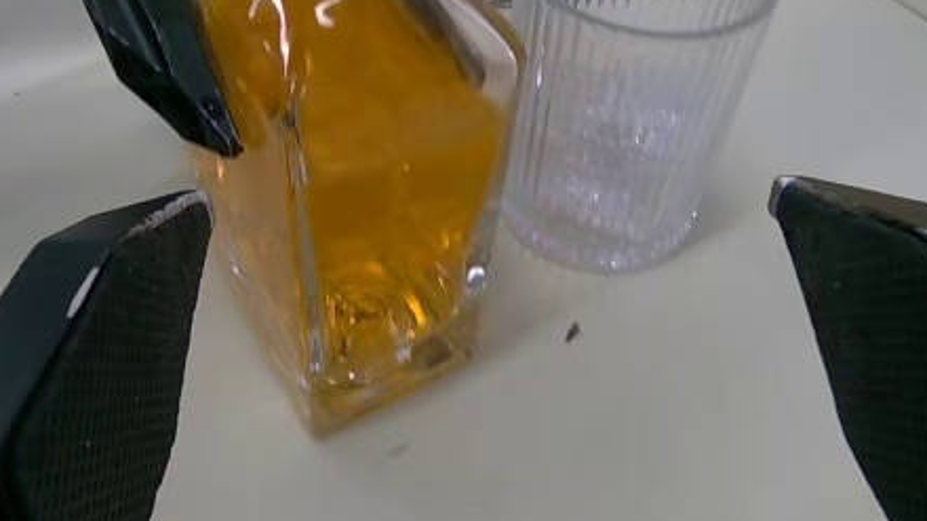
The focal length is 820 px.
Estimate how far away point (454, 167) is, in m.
0.174
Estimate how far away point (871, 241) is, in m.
0.081
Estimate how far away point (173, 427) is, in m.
0.088
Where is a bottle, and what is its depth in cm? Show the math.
Location: (365, 70)
Edge pixels: (227, 101), (507, 22)
Span in the image = sqrt((507 - 227)^2 + (101 - 22)^2) = 291 px
True span ≈ 5.9 cm
Depth = focal length * true span / span in the image = 820 * 5.9 / 291 = 16.6 cm
